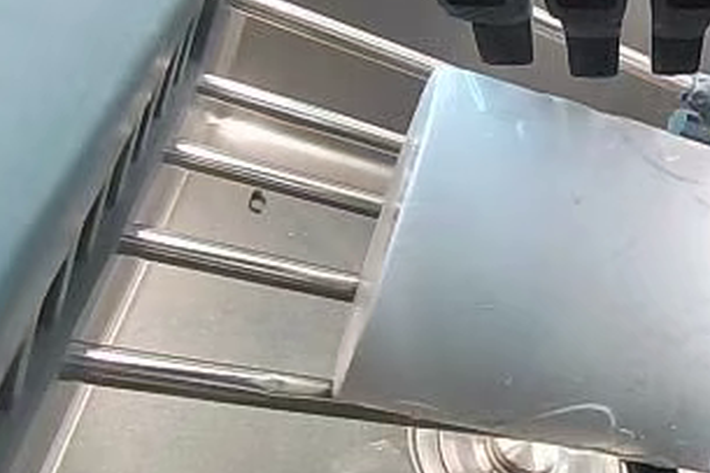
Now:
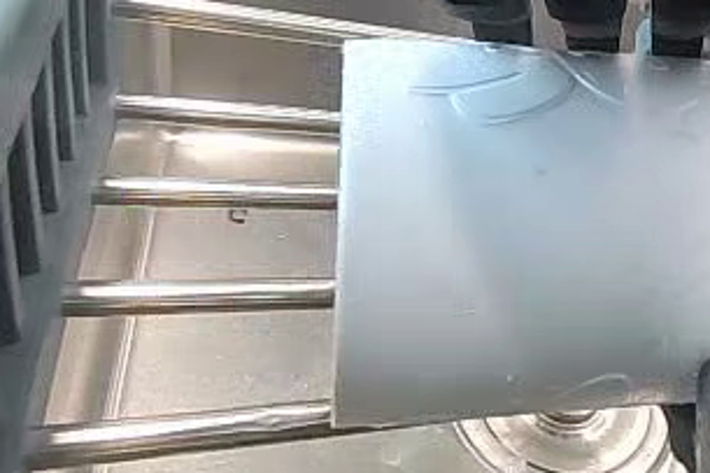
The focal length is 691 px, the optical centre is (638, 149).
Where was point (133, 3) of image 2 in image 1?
[268, 8]
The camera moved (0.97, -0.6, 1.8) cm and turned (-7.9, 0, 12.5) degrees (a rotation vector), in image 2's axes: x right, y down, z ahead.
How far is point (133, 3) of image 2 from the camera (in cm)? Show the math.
Same point in image 1: (268, 8)
Lens distortion: small
Corrected for the turn = (268, 8) rotated by (7.9, 0, -12.5) degrees = (224, -6)
Parallax in x = 224 - 133 = 91 px
Pixels from centre = 224 - 638 = -414 px
Depth = (focal length * move right - pixels from centre * move ahead) / parallax = (691 * 0.97 - (-414) * 1.8) / 91 = (670.27 - (-745.2)) / 91 = 1415.47 / 91 = 15.6 cm
